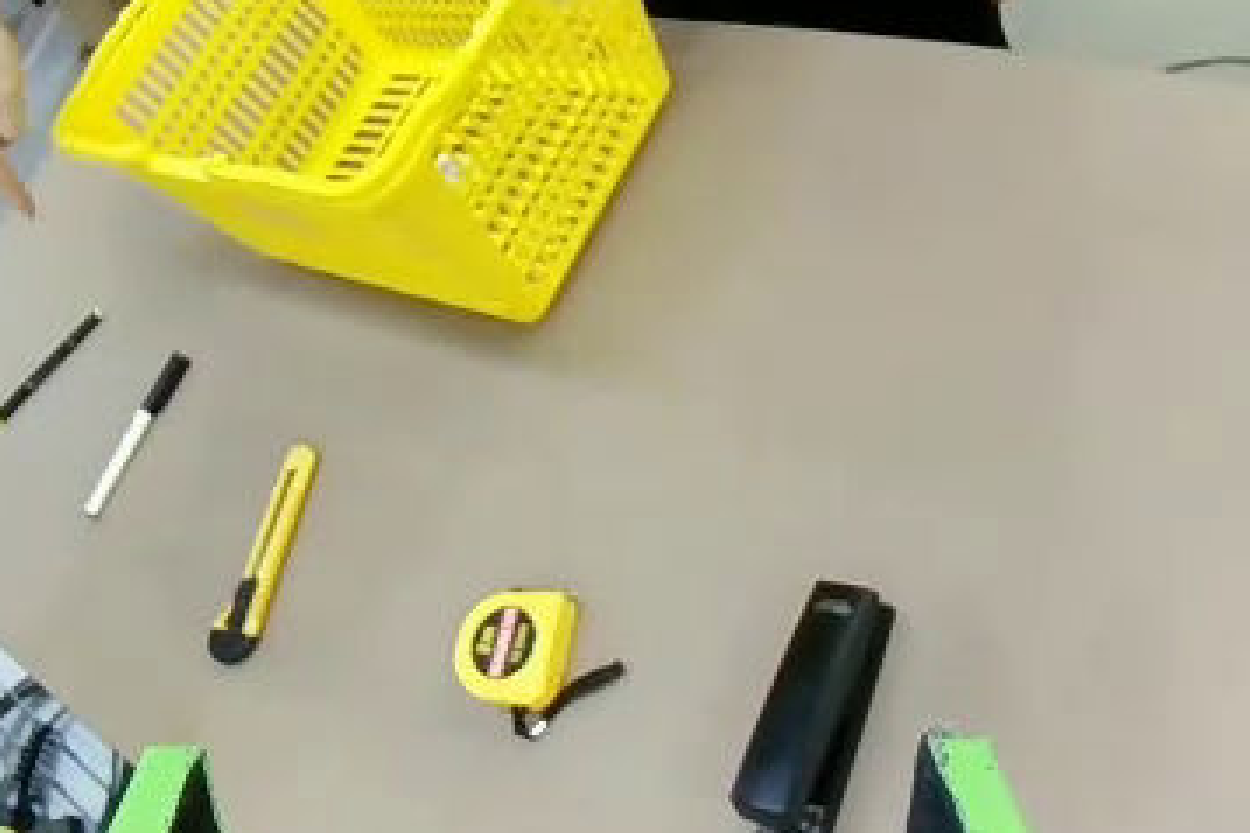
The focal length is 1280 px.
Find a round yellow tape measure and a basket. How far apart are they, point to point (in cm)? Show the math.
Round yellow tape measure: at (516, 645), depth ~ 63.6 cm
Basket: at (390, 68), depth ~ 95.0 cm
Difference across the image ~ 38.7 cm
Depth difference = 95.0 - 63.6 = 31.4 cm
Distance = sqrt(difference across the image**2 + depth difference**2) = sqrt(38.7**2 + 31.4**2) = 49.8 cm
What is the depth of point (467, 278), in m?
0.706
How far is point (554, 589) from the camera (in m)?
0.665
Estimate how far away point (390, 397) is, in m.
0.793
